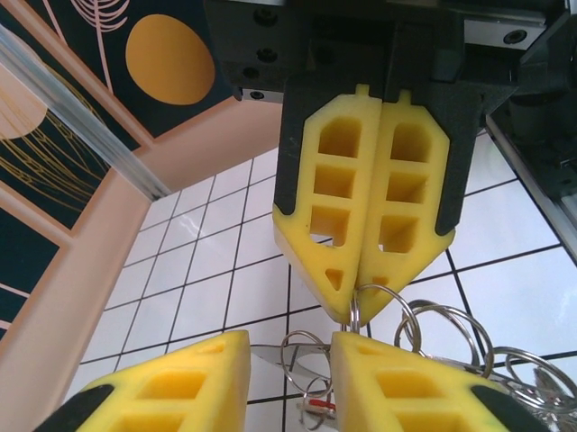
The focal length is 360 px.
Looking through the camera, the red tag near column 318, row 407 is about 34.8 cm away.
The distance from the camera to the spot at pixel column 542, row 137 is 39.8 cm.
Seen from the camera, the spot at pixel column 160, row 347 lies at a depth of 51.9 cm.
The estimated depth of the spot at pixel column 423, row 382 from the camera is 7.0 cm.
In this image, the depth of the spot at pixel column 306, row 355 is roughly 38.0 cm.
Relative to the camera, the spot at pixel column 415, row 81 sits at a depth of 9.3 cm.
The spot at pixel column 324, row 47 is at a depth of 9.7 cm.
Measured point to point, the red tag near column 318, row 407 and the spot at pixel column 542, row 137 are 38.1 cm apart.
